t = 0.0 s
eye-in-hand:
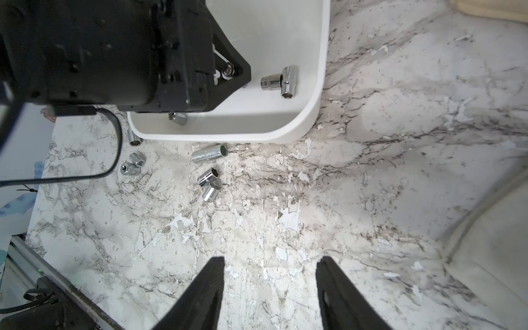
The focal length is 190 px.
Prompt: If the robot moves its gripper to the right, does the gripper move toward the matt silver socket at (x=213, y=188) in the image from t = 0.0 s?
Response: no

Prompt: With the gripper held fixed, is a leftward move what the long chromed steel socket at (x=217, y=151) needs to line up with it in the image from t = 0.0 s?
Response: no

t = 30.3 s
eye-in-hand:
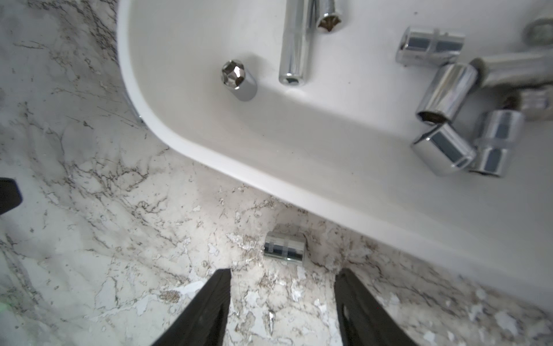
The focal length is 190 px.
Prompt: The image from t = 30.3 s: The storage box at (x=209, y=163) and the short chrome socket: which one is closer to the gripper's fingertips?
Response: the short chrome socket

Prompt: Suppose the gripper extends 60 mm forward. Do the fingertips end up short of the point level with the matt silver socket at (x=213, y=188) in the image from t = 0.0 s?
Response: yes

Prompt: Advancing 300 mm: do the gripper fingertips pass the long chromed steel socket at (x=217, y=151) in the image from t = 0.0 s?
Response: yes

